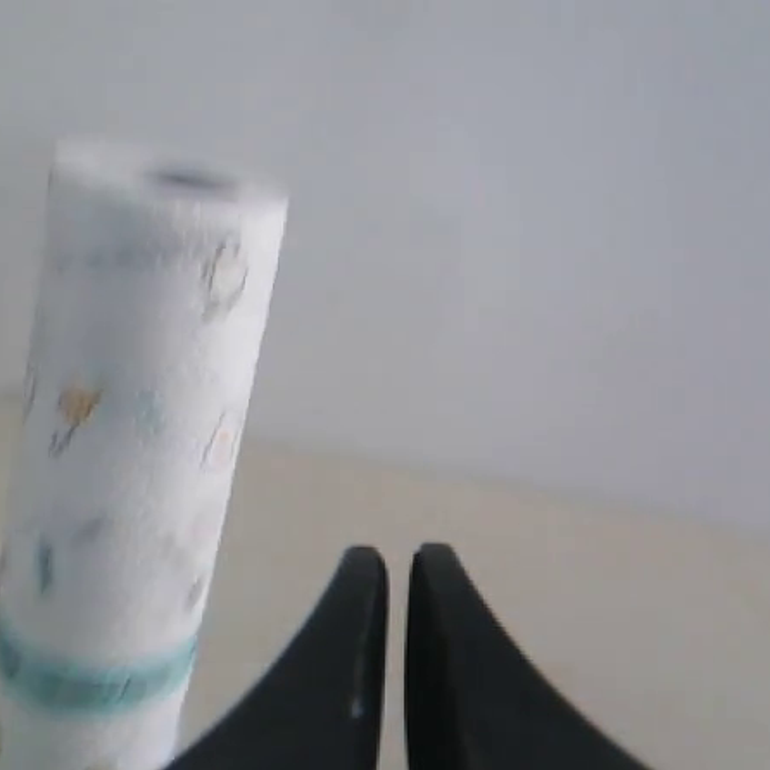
How far are the pincers' tips from the paper towel roll at pixel (161,249)? No need to be exact. Spell it out. -> One hundred ninety-five millimetres
